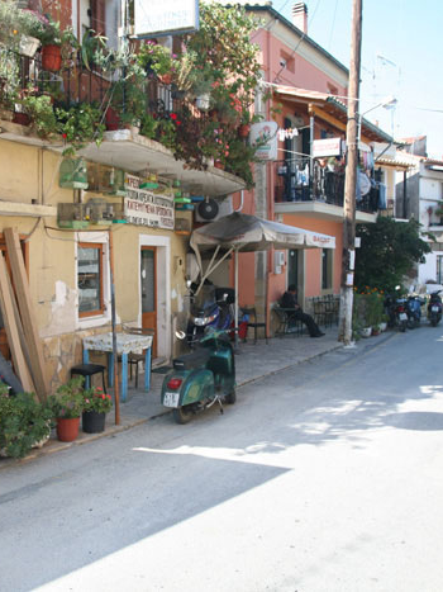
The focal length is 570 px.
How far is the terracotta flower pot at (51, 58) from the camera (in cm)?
754.3
